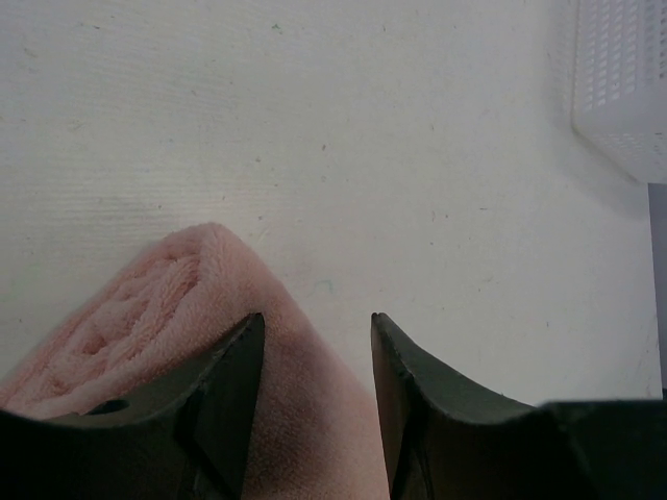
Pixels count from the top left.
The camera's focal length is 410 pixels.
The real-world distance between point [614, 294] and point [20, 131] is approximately 56.9 centimeters.
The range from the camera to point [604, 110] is 39.7 centimeters.
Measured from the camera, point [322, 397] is 15.1 centimeters away.
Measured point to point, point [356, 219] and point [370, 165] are 3.8 centimeters apart.
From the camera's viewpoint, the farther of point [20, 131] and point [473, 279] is point [473, 279].
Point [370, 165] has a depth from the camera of 26.2 centimeters.
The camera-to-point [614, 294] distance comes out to 48.5 centimeters.
